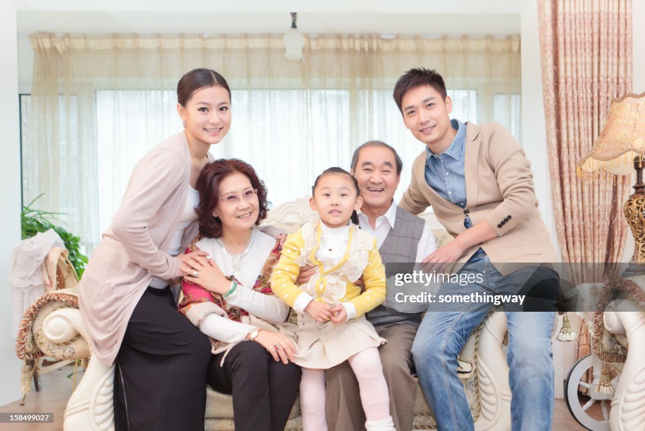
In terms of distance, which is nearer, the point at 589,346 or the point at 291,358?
the point at 291,358

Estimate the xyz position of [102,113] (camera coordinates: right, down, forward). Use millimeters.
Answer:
(-1996, -925, 4969)

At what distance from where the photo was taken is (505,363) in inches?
78.5

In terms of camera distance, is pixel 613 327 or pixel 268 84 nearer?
pixel 613 327

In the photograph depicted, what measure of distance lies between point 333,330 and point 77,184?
12.4 feet

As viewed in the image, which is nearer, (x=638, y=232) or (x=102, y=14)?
(x=638, y=232)

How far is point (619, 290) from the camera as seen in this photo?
86.0 inches

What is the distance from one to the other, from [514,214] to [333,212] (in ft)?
2.30

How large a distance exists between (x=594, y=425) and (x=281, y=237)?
162 cm

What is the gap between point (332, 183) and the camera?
6.29ft

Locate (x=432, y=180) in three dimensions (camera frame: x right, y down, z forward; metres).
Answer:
(0.46, -0.15, 2.32)

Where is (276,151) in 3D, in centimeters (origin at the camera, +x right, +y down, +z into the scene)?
(-42, -58, 498)

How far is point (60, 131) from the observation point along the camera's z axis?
493 centimetres

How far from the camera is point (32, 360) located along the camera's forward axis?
2129 millimetres

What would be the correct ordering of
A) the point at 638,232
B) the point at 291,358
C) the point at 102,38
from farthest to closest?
the point at 102,38 → the point at 638,232 → the point at 291,358

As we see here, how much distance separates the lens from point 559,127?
3.33 meters

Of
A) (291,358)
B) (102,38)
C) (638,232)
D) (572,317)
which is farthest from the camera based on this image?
(102,38)

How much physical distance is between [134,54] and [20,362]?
2.76 meters

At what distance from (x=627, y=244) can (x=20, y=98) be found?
17.0 feet

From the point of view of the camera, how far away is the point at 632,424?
1941 millimetres

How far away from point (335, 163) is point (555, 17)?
7.40ft

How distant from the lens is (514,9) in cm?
365

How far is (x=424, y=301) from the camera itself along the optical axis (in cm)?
214
